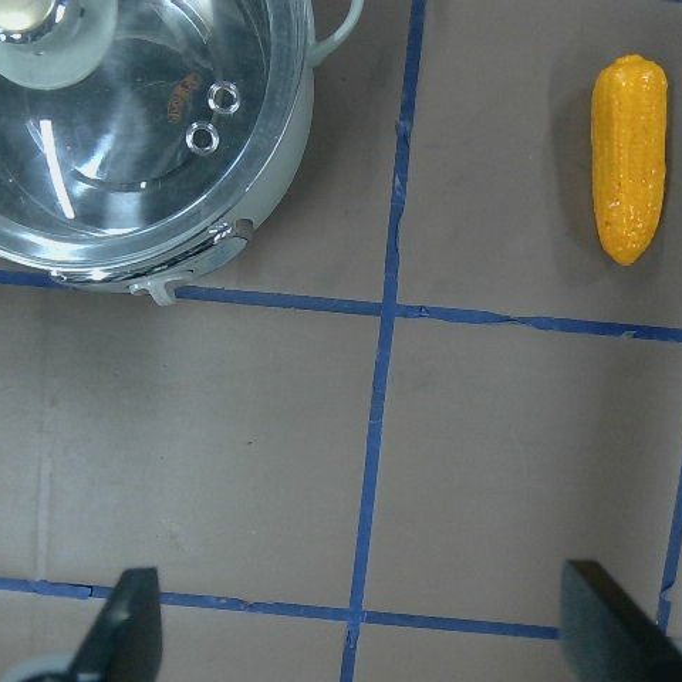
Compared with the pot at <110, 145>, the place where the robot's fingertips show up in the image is lower.
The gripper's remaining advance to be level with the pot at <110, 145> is 28.2 centimetres.
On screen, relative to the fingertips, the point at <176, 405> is higher.
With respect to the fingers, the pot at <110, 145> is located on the left.
